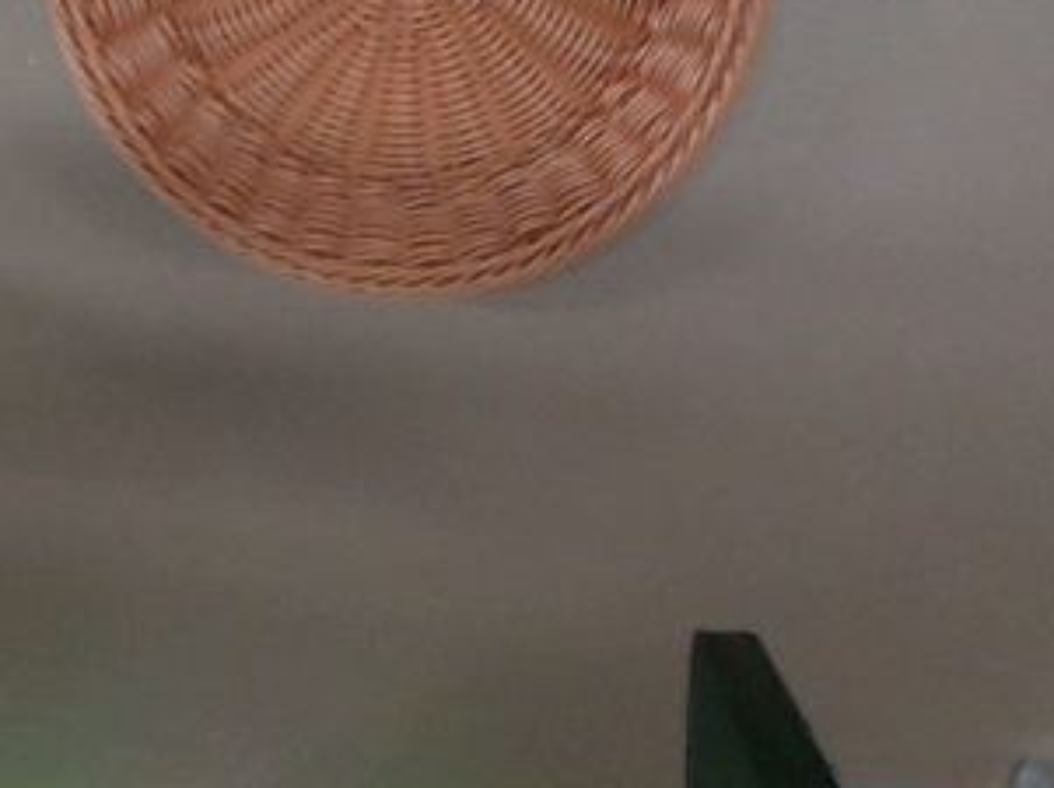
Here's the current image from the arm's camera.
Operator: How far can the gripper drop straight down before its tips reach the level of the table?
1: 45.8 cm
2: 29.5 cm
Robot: 1
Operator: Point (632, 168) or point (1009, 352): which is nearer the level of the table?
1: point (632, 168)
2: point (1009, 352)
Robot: 2
